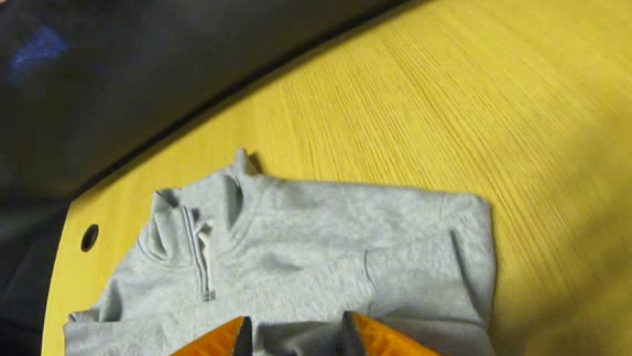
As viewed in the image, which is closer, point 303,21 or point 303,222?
point 303,222

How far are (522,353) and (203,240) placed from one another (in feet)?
1.05

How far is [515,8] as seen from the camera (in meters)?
0.34

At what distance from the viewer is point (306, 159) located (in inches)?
14.43

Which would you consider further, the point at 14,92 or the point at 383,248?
the point at 14,92

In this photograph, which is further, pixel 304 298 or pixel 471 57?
pixel 471 57

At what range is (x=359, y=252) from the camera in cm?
24.8

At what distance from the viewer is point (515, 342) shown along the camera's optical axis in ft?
0.60

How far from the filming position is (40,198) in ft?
1.53

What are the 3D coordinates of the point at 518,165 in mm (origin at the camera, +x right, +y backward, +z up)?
(163, -251, 10)

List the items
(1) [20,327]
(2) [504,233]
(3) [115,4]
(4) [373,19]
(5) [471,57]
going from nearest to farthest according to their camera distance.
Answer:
(2) [504,233] < (3) [115,4] < (5) [471,57] < (4) [373,19] < (1) [20,327]

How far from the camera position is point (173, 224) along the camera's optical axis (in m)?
0.38

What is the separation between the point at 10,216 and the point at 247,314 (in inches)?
20.65

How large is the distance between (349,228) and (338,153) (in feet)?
0.35

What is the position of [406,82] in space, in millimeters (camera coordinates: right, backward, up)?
(99, -359, 116)

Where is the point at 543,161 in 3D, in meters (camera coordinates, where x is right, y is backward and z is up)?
(0.182, -0.240, 0.014)

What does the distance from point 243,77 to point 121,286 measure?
1.103 feet

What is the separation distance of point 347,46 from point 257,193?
0.26 metres

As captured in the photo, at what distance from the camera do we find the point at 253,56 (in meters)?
0.40

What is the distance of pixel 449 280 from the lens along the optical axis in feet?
0.65

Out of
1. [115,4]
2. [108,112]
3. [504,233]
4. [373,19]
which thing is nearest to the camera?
[504,233]

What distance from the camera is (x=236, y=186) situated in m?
0.35

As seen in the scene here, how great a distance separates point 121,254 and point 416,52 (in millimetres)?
489
